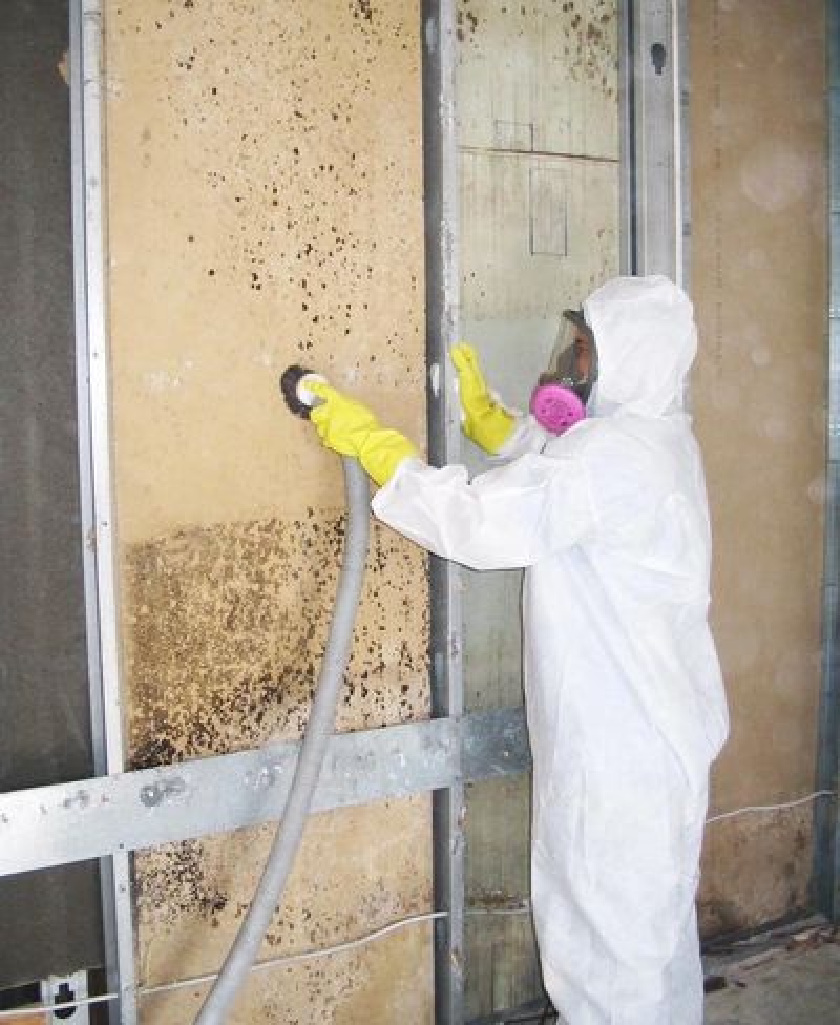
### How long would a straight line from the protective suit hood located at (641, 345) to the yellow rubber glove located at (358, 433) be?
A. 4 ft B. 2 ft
B. 2 ft

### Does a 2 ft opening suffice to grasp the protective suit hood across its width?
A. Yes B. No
A. Yes

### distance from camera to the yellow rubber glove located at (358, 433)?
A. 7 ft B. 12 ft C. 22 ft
A. 7 ft

